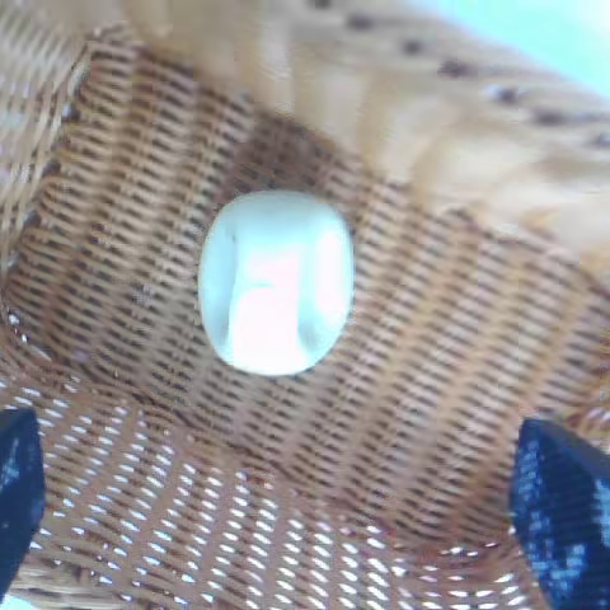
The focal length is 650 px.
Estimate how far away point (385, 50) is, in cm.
15.3
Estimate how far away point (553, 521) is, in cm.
10.7
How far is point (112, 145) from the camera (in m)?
0.238
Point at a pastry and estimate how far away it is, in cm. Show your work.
Pixel: (275, 301)
Opposite edges: (276, 191), (276, 375)
Span in pixels = 375 - 191 = 184 px
Real span ~ 6.3 cm
Distance from the camera = focal length * real span / span in pixels = 650 * 6.3 / 184 = 22.3 cm
